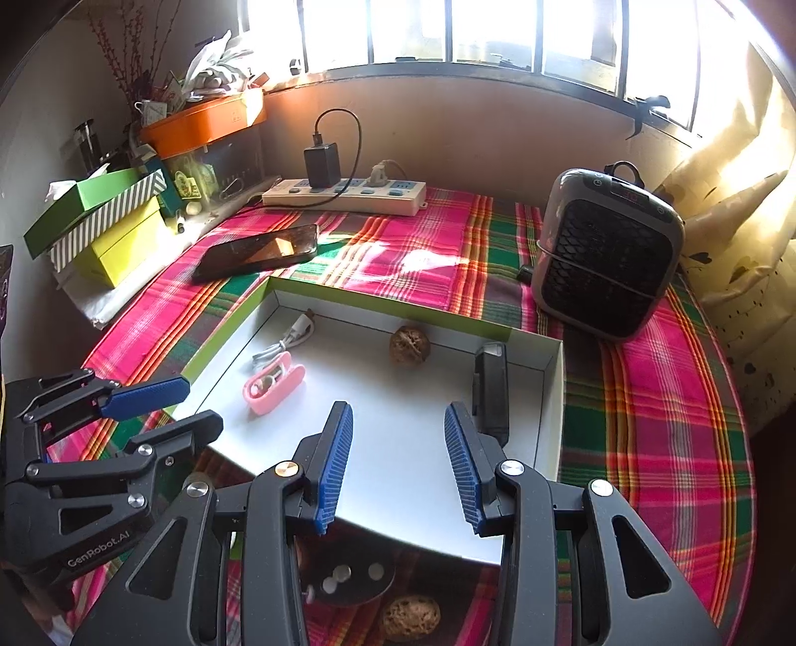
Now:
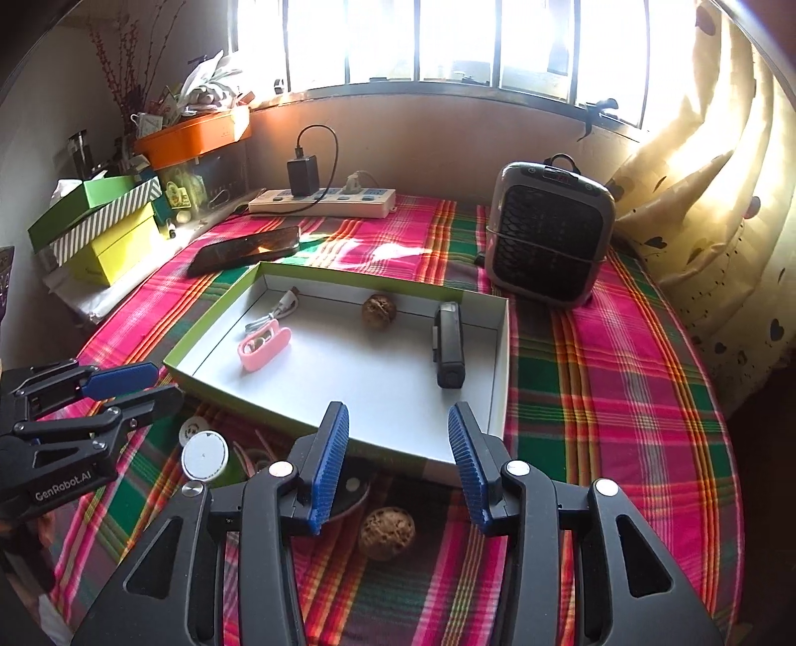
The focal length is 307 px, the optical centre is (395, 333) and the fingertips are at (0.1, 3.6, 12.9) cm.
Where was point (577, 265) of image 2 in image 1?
[637, 298]
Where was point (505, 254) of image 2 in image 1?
[558, 278]
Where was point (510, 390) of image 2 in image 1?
[560, 454]
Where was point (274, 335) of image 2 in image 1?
[286, 373]
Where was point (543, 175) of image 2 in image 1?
[610, 190]
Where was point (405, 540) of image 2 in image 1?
[429, 628]
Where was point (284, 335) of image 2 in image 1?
[297, 373]
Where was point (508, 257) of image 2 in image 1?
[561, 282]
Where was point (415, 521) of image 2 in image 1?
[441, 609]
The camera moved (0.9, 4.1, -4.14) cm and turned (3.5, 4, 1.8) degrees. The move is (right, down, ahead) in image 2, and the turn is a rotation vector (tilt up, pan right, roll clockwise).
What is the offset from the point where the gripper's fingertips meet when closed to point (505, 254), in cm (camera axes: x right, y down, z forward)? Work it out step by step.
In image 1: (558, 278)
Lens distortion: large, but it has little effect on this depth
Without the rotation = (558, 278) rotated by (-3.5, -4, -1.8) degrees = (529, 294)
Disparity in y = 294 - 254 = 40 px
Pixels from centre = 294 - 333 = -39 px
Depth = (focal length · move down - pixels from centre · move ahead) / disparity = (307 · 4.1 - (-39) · (-4.14)) / 40 = (1258.7 - 161.46) / 40 = 1097.24 / 40 = 27.4 cm
Right of the camera ≈ 10.6 cm
Down from the camera ≈ -7.6 cm
From the fingertips = (right, down, depth) - fingertips = (10.6, -7.6, 27.4) - (0.1, 3.6, 12.9) = (10.5, -11.2, 14.5) cm
Between the fingers? no
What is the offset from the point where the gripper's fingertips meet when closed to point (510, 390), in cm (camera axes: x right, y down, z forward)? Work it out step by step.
In image 1: (560, 454)
Lens distortion: too large to triangulate
Depth ≈ 21.5 cm
Right of the camera ≈ 8.5 cm
Down from the camera ≈ 4.3 cm
From the fingertips = (right, down, depth) - fingertips = (8.5, 4.3, 21.5) - (0.1, 3.6, 12.9) = (8.4, 0.7, 8.6) cm
Between the fingers? no
